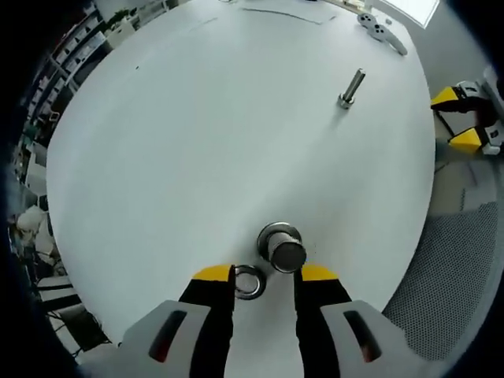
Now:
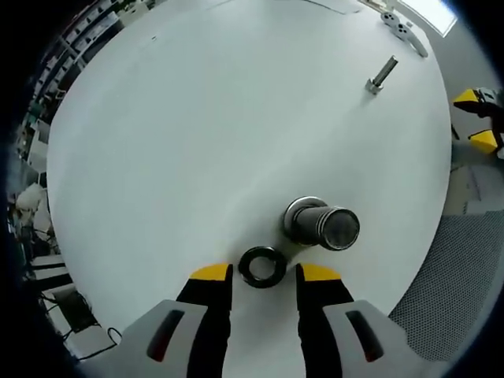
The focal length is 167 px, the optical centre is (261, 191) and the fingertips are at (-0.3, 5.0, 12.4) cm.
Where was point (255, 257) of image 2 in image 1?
[240, 273]
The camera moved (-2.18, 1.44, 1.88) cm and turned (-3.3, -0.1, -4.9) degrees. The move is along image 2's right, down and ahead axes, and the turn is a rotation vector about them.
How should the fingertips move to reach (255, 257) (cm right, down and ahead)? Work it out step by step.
In image 1: (240, 273)
Lens distortion: too large to triangulate
Depth ≈ 12.2 cm
Right of the camera ≈ -0.5 cm
Down from the camera ≈ 5.1 cm
Offset = (right, down, depth) − fingertips = (-0.5, 5.1, 12.2) − (-0.3, 5.0, 12.4) = (-0.2, 0.1, -0.2) cm
Between the fingers? yes
